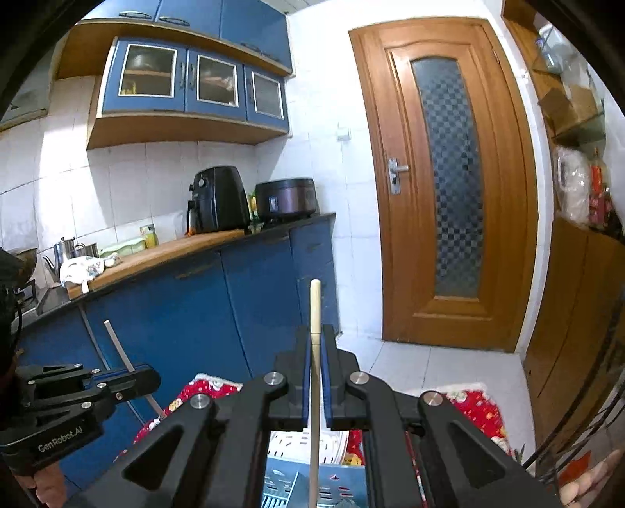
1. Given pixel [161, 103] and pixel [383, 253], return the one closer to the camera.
The nearer one is pixel [161, 103].
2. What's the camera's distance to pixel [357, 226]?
Maybe 1.313 metres.
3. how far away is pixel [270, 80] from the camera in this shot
Approximately 1.074 metres.
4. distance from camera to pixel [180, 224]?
It's about 1.065 metres away.
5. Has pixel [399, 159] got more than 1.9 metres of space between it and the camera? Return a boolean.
False
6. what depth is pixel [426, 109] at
Roughly 0.889 metres.
